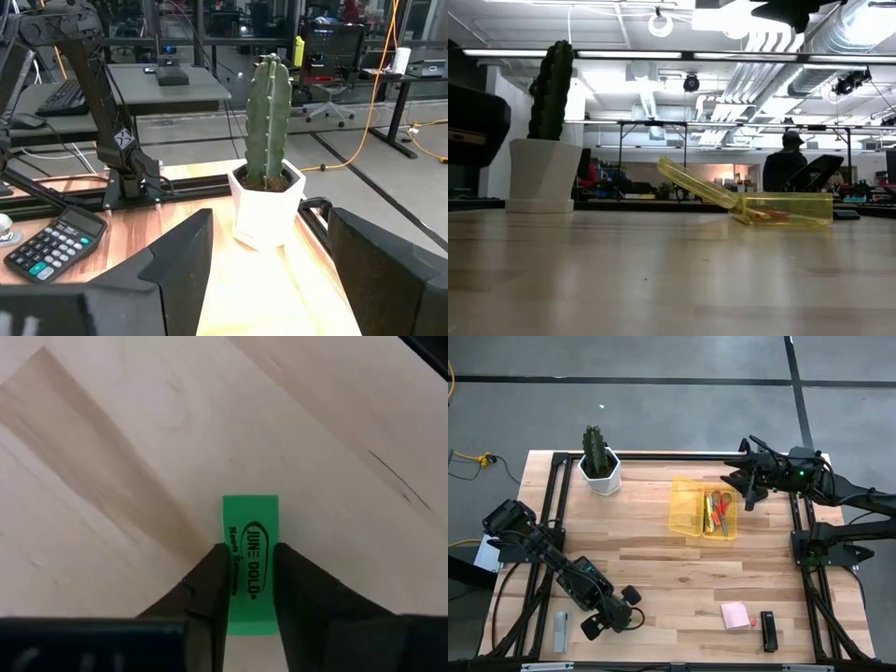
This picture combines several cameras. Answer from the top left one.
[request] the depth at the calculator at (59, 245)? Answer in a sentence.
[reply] The range from the camera to the calculator at (59, 245) is 0.57 m.
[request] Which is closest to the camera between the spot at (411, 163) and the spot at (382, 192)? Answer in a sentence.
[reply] Of the spot at (411, 163) and the spot at (382, 192), the shallower in depth is the spot at (382, 192).
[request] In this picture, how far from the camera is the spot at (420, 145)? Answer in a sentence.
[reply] The camera is separated from the spot at (420, 145) by 3.06 m.
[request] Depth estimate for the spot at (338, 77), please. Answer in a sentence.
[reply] The range from the camera to the spot at (338, 77) is 2.30 m.
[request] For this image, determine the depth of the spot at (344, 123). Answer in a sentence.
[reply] The scene depth at the spot at (344, 123) is 3.59 m.
